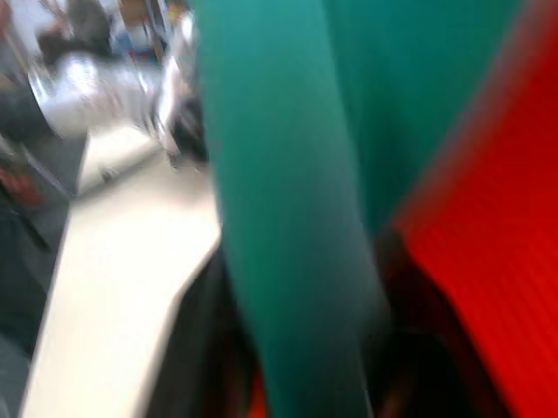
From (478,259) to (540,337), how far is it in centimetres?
2.9

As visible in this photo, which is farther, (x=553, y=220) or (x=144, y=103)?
(x=144, y=103)

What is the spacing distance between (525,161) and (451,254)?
0.032 m

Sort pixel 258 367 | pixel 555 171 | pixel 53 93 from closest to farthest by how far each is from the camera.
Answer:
1. pixel 258 367
2. pixel 555 171
3. pixel 53 93

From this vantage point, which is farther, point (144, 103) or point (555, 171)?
point (144, 103)

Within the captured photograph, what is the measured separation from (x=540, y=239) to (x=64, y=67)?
16.55 inches

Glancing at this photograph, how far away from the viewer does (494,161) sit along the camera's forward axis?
0.305 ft

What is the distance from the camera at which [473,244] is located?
0.323 ft

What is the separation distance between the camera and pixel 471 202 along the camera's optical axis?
96 mm

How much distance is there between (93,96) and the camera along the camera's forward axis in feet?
1.144

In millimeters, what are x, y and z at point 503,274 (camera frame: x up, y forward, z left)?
(-19, 97, -65)

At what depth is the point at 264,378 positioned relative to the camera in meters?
0.060

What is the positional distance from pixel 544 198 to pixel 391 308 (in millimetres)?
62

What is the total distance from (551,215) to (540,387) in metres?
0.057

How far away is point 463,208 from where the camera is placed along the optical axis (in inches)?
3.84

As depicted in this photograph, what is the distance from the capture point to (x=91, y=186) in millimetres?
429

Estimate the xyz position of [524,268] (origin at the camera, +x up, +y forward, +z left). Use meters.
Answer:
(-0.017, 0.094, -0.069)

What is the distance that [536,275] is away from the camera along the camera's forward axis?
93 millimetres

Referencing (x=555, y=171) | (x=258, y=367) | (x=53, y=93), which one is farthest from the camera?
(x=53, y=93)

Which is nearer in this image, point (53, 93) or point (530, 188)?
point (530, 188)

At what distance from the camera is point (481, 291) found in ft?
0.329

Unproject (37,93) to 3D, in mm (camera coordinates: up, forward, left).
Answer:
(115, 340, 237)
